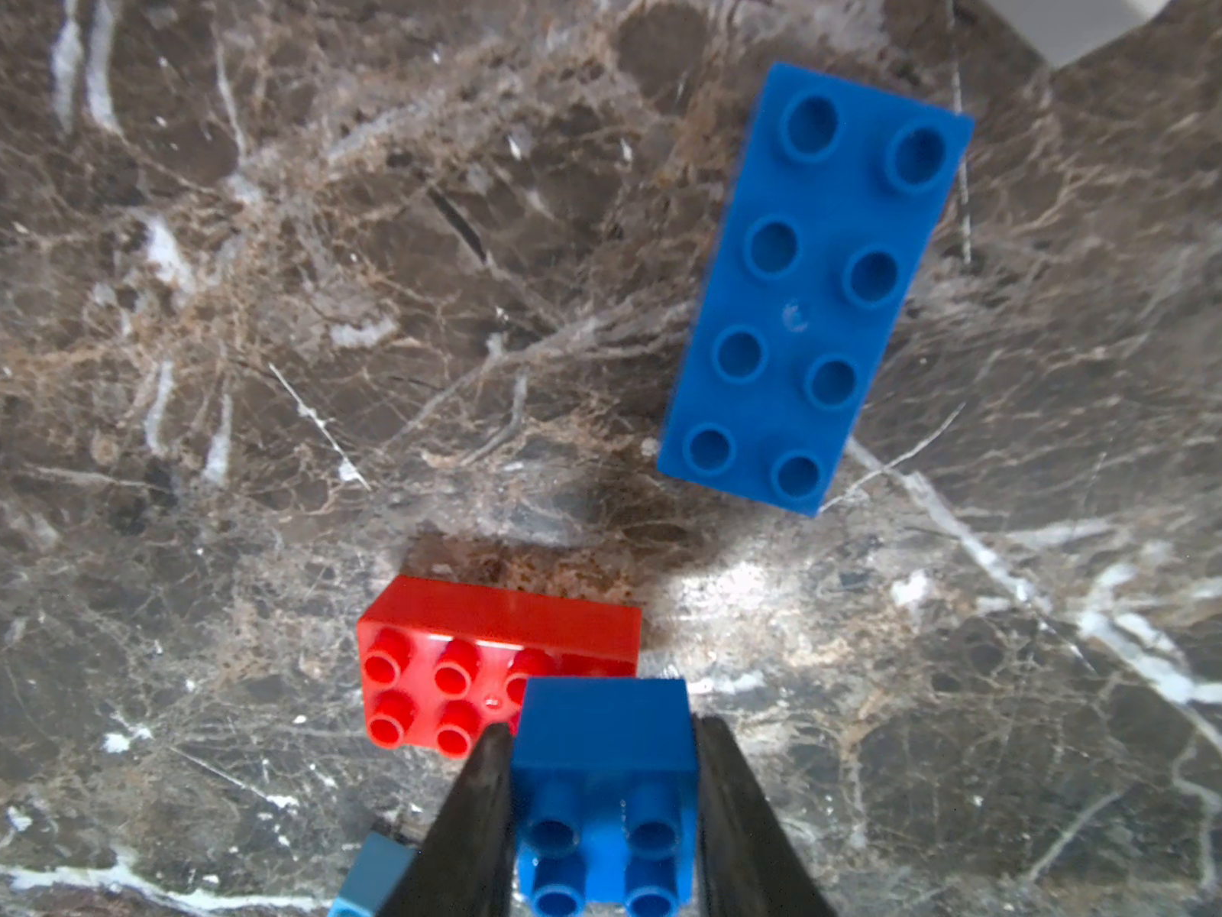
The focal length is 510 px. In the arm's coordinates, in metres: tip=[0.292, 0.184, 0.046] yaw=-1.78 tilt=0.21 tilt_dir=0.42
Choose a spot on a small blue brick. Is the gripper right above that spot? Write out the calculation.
Small blue brick: pixel (603, 824)
Going straight down, the gripper lands at: (608, 749)
Offset right in the picture ~ 0.000 m
Offset up in the picture ~ -0.003 m
Picture right, in the arm's axes = (cos(yaw), sin(yaw)) = (cos(-1.78), sin(-1.78)) = (-0.208, -0.978)
Picture up, in the arm's axes = (-sin(yaw), cos(yaw)) = (0.978, -0.208)
Move = offset right * picture right + offset up * picture up = 0.000 * (-0.208, -0.978) + (-0.003) * (0.978, -0.208) = (-0.003, 0.001) m
Target = tip + move = (0.292, 0.184) + (-0.003, 0.001) = (0.289, 0.185) m
Length of the move = sqrt((-0.003)**2 + 0.001**2) = 0.003 m
Lined up (within 0.02 m)? 0.003 < 0.02, so yes
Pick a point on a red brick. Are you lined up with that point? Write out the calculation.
Red brick: pixel (446, 683)
Going straight down, the gripper lands at: (608, 749)
Offset right in the picture ~ -0.039 m
Offset up in the picture ~ -0.003 m
Picture right, in the arm's axes = (cos(yaw), sin(yaw)) = (cos(-1.78), sin(-1.78)) = (-0.208, -0.978)
Picture up, in the arm's axes = (-sin(yaw), cos(yaw)) = (0.978, -0.208)
Move = offset right * picture right + offset up * picture up = -0.039 * (-0.208, -0.978) + (-0.003) * (0.978, -0.208) = (0.005, 0.039) m
Target = tip + move = (0.292, 0.184) + (0.005, 0.039) = (0.297, 0.223) m
Length of the move = sqrt(0.005**2 + 0.039**2) = 0.039 m
Lined up (within 0.02 m)? 0.039 >= 0.02, so no
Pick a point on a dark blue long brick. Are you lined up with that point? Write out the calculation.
Dark blue long brick: pixel (814, 293)
Going straight down, the gripper lands at: (608, 749)
Offset right in the picture ~ 0.031 m
Offset up in the picture ~ 0.076 m
Picture right, in the arm's axes = (cos(yaw), sin(yaw)) = (cos(-1.78), sin(-1.78)) = (-0.208, -0.978)
Picture up, in the arm's axes = (-sin(yaw), cos(yaw)) = (0.978, -0.208)
Move = offset right * picture right + offset up * picture up = 0.031 * (-0.208, -0.978) + 0.076 * (0.978, -0.208) = (0.068, -0.046) m
Target = tip + move = (0.292, 0.184) + (0.068, -0.046) = (0.360, 0.138) m
Length of the move = sqrt(0.068**2 + (-0.046)**2) = 0.082 m
Lined up (within 0.02 m)? 0.082 >= 0.02, so no
